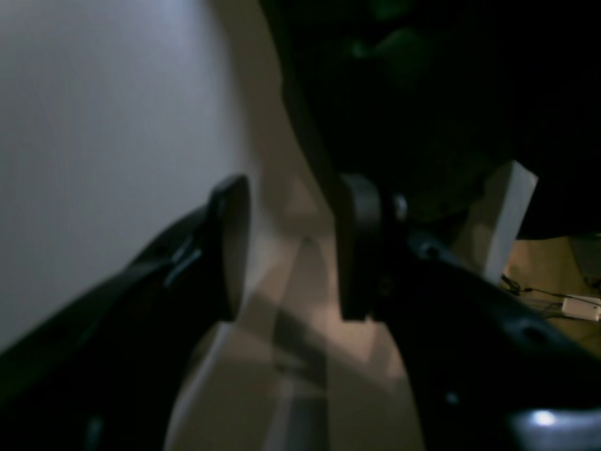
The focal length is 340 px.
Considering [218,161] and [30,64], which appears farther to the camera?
[218,161]

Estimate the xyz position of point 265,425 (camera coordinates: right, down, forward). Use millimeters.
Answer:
(-13, 76, 129)

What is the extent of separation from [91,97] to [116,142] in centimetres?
1.3

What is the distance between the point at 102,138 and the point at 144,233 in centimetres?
2.9

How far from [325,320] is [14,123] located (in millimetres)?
123

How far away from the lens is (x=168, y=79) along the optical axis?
10.9 cm

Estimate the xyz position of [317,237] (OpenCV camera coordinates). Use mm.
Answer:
(7, 5, 144)

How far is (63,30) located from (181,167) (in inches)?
1.84

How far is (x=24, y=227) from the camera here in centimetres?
8.7

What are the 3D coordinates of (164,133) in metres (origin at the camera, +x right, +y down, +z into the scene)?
(-0.043, -0.029, 0.107)

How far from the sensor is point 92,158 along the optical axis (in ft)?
0.31

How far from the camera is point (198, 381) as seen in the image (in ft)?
0.37

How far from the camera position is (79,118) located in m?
0.09

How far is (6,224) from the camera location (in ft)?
0.28

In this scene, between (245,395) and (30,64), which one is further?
(245,395)

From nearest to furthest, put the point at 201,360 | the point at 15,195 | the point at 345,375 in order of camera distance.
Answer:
the point at 15,195 < the point at 201,360 < the point at 345,375

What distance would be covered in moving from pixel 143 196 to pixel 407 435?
17.6 centimetres

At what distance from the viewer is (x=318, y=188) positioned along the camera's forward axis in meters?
0.14

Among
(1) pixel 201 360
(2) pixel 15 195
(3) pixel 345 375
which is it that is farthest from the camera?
(3) pixel 345 375

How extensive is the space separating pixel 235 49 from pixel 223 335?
0.10 metres

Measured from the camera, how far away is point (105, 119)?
0.321ft

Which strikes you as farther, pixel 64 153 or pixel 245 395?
pixel 245 395

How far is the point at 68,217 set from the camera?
9.2 centimetres
